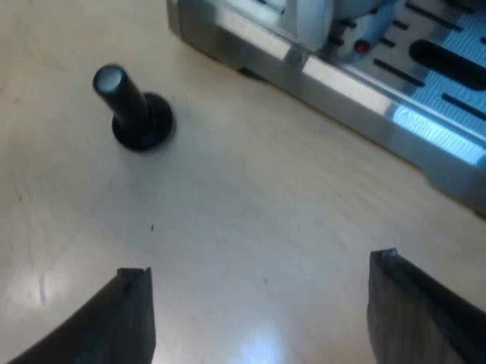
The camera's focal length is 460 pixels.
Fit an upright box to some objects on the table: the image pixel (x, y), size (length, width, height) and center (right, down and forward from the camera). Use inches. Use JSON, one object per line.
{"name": "black coffee tamper", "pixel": [141, 121], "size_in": [1.9, 1.6, 2.7], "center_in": [-3.2, -2.1, 13.8]}

